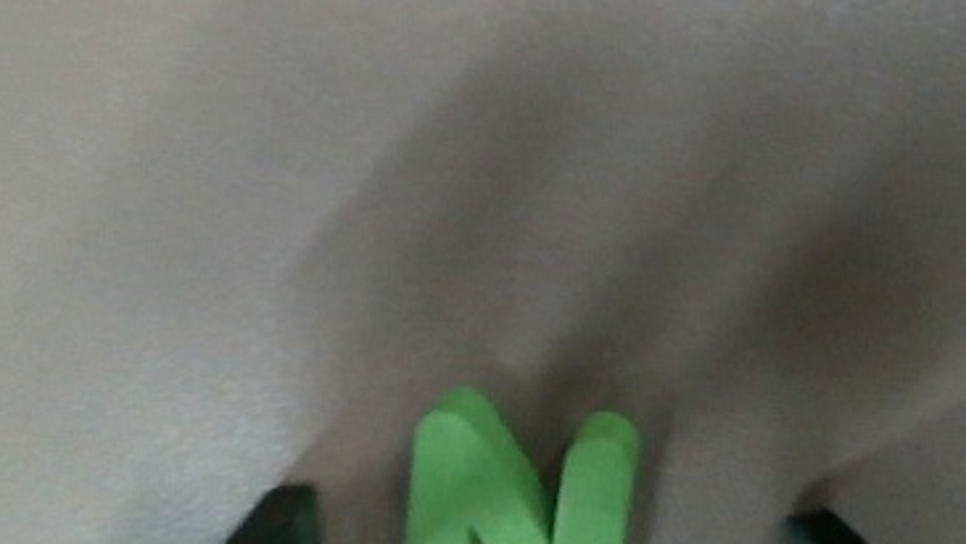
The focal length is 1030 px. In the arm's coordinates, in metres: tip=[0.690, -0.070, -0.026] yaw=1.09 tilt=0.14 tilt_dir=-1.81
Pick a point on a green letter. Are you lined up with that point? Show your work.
Green letter: pixel (479, 495)
Where the gripper would land: (560, 513)
Error right in the picture ≈ -0.005 m
Error up in the picture ≈ 0.016 m
Picture right, in the arm's axes = (cos(yaw), sin(yaw)) = (cos(1.09), sin(1.09)) = (0.462, 0.887)
Picture up, in the arm's axes = (-sin(yaw), cos(yaw)) = (-0.887, 0.462)
Move = error right × picture right + error up × picture up = -0.005 × (0.462, 0.887) + 0.016 × (-0.887, 0.462) = (-0.017, 0.003) m
Target = tip + move = (0.690, -0.070) + (-0.017, 0.003) = (0.673, -0.067) m
Distance to move = √((-0.017)² + 0.003²) = 0.017 m
Lined up (within 0.02 m)? 0.017 < 0.02, so yes
